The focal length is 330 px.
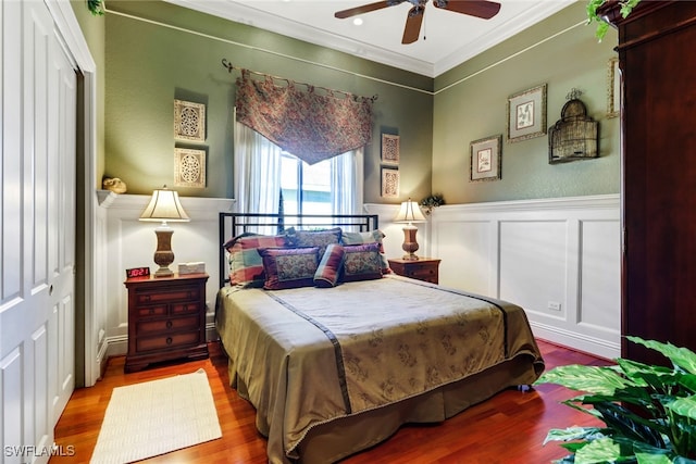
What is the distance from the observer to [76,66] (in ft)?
7.30

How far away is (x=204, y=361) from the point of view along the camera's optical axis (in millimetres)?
2848

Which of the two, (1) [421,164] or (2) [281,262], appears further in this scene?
(1) [421,164]

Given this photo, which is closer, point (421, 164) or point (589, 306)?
point (589, 306)

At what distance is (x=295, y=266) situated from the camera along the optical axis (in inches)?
113

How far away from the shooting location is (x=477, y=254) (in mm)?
4035

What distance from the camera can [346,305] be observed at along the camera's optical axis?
89.4 inches

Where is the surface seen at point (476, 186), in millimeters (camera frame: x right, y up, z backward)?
(1585, 562, -4105)

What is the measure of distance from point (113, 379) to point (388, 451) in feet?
6.86

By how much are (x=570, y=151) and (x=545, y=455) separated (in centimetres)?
252

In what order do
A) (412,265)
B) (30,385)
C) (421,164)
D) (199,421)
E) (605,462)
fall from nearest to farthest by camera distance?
(605,462)
(30,385)
(199,421)
(412,265)
(421,164)

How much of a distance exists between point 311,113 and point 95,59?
1949 mm

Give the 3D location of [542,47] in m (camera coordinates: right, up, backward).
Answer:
(1.97, 1.88, -3.39)

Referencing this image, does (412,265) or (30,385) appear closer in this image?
(30,385)

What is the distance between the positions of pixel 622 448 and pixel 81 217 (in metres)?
2.95

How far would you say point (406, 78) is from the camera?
4500 millimetres

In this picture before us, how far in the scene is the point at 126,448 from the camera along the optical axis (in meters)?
1.71

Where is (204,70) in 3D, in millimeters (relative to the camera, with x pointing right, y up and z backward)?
(-1419, 1608, -3312)

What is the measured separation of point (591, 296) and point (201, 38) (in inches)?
173

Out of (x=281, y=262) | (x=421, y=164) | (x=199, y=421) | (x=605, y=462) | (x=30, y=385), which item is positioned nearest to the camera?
(x=605, y=462)

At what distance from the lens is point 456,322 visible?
2.03 metres

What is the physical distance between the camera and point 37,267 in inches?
59.1

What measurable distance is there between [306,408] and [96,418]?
4.60 feet
